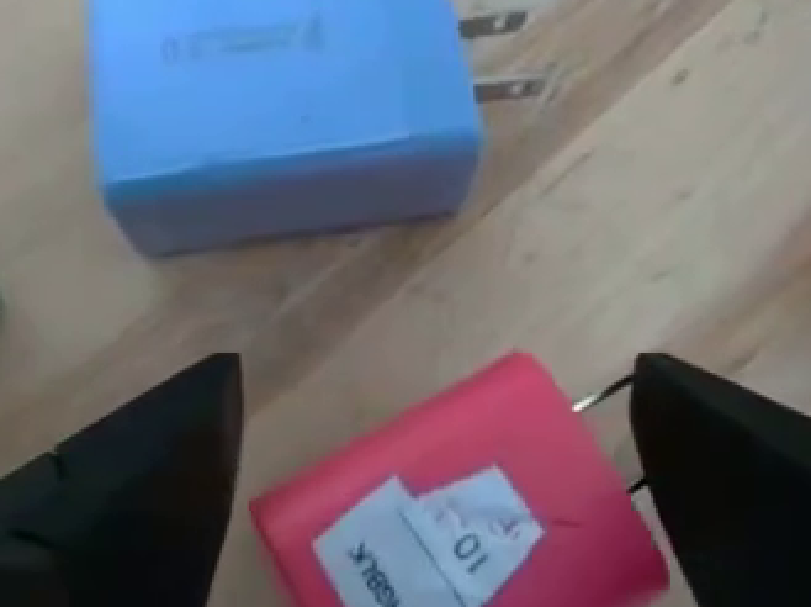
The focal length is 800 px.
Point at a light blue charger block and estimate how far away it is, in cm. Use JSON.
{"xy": [287, 117], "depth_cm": 10.9}
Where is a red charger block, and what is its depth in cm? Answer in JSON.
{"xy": [462, 549], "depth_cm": 8.2}
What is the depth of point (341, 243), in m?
0.133
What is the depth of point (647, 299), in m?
0.131
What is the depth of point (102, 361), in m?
0.124
